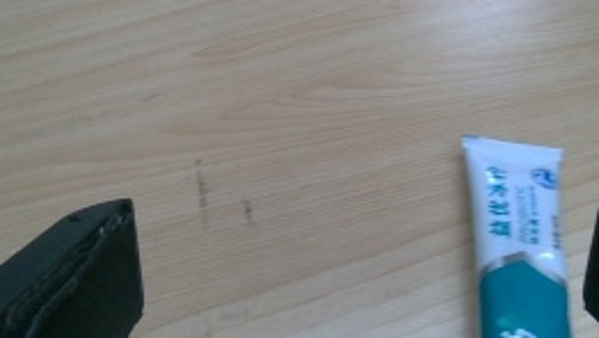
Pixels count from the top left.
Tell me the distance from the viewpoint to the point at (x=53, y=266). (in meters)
0.069 m
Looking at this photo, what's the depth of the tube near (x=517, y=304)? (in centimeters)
17.7 cm
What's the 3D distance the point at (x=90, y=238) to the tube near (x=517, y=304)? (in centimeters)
15.5 cm
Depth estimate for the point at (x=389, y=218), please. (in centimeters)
22.8 cm
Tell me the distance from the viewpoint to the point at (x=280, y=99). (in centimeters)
27.8 cm
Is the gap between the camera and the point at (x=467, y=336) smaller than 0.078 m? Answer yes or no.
no
